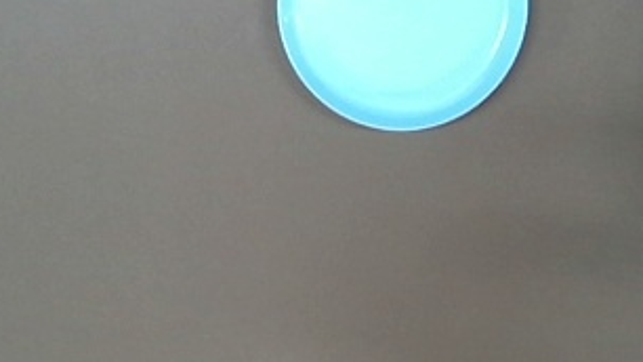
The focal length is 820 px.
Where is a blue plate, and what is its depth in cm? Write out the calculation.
Location: (402, 3)
Endpoints: (278, 4), (528, 4)
Apparent span = 528 - 278 = 250 px
True span ≈ 18.6 cm
Distance from the camera = focal length * true span / apparent span = 820 * 18.6 / 250 = 61.0 cm
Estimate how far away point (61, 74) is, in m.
0.641
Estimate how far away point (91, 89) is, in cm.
64.2
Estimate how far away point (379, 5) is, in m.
0.615
